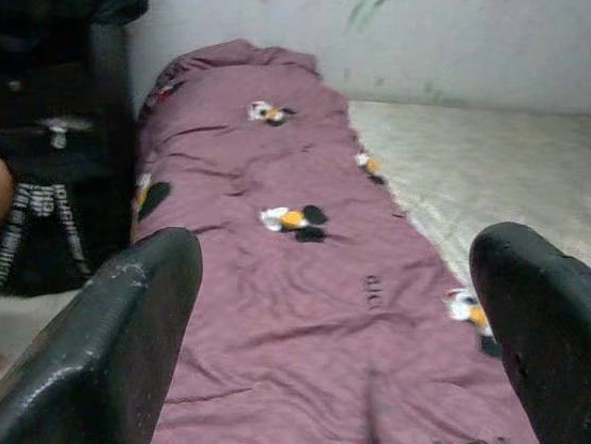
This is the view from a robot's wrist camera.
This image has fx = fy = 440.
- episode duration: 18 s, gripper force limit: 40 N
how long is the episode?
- The episode is 18 s long.
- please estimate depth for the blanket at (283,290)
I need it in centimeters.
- 64.0 centimeters
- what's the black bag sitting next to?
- the purple-pink fabric
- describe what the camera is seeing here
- Two black gripper fingers frame a purple-pink cloth with cartoon prints spread over a pale surface, with a black bag on the left and a light wall behind.
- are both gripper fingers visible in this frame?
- Yes, both are in view.
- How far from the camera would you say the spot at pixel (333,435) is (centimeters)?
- 45.7 centimeters
